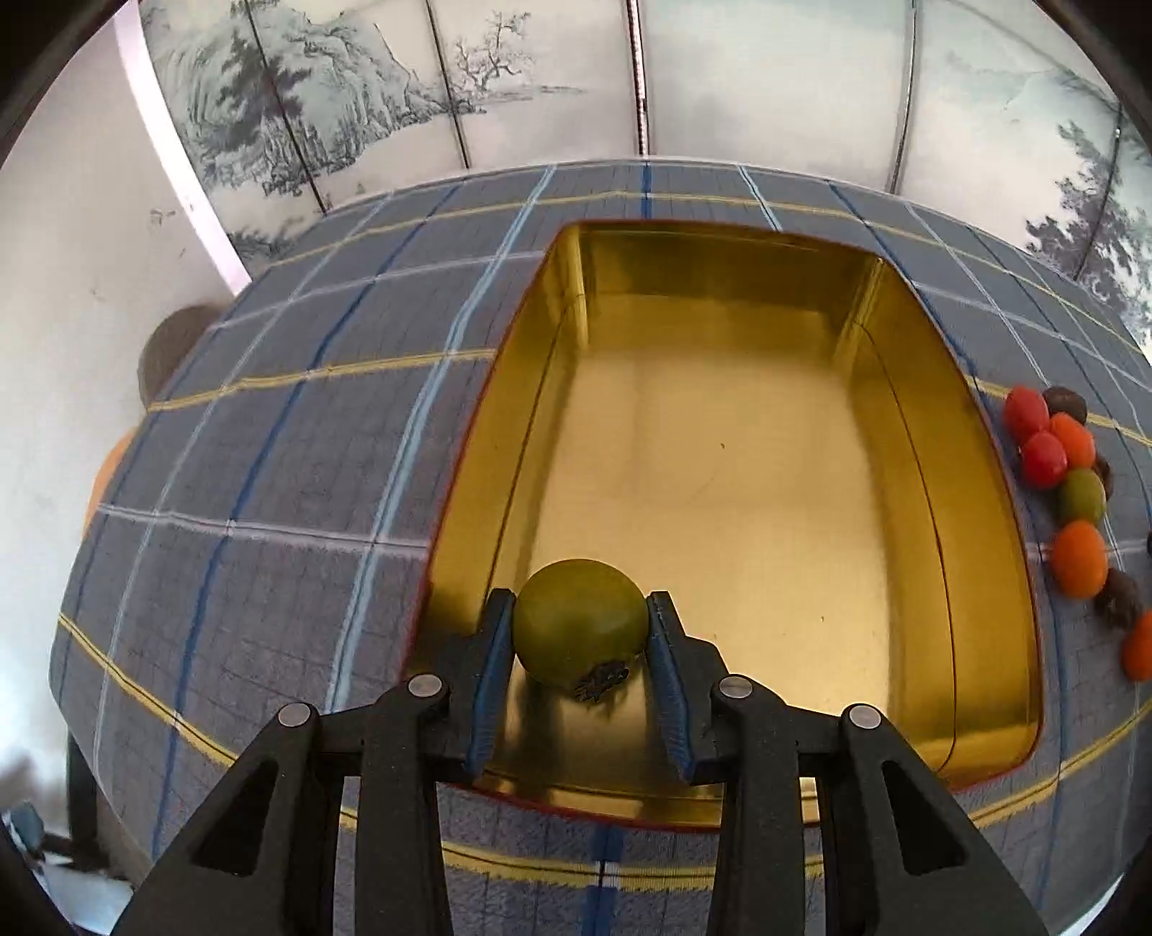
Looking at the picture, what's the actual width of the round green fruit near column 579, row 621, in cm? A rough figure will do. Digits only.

4

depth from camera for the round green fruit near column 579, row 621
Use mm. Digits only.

104

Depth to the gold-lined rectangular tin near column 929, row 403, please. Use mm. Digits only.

141

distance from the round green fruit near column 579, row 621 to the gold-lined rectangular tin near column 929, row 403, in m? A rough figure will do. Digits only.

0.17

